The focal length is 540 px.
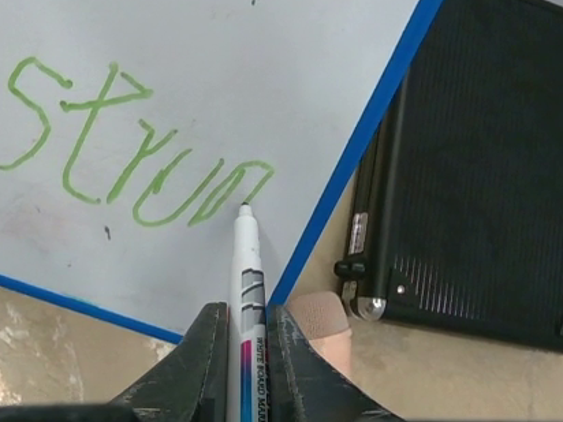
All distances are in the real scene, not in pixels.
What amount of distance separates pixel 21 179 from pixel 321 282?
0.30 metres

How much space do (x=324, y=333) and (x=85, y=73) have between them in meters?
0.28

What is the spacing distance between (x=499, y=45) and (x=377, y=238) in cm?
19.8

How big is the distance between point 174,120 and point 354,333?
0.32m

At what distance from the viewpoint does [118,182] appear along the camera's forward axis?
175 mm

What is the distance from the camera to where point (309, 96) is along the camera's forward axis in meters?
0.16

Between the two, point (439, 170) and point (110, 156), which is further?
point (439, 170)

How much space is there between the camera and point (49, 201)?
0.18 metres

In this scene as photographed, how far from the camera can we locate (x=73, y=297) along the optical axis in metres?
0.20

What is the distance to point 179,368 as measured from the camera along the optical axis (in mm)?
93

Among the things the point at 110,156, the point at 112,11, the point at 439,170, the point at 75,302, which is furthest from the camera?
the point at 439,170

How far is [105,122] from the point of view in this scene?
166 mm

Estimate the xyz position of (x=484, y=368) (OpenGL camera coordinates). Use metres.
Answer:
(0.179, -0.139, -0.474)

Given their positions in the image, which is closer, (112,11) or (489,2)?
(112,11)

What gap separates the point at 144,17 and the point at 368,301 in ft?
0.93

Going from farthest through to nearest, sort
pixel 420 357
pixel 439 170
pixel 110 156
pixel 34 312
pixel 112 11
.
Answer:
pixel 420 357 > pixel 439 170 > pixel 34 312 > pixel 110 156 > pixel 112 11

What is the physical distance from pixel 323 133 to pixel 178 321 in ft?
0.30

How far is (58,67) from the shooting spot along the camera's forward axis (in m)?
0.16

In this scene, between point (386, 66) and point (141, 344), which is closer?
point (386, 66)

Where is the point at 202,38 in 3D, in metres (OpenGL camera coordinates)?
(-0.022, 0.048, -0.154)

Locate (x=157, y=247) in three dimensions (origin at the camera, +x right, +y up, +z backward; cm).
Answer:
(-4.4, -1.3, -18.7)

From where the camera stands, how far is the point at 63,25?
0.500 feet

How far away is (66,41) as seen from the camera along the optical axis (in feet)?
0.51
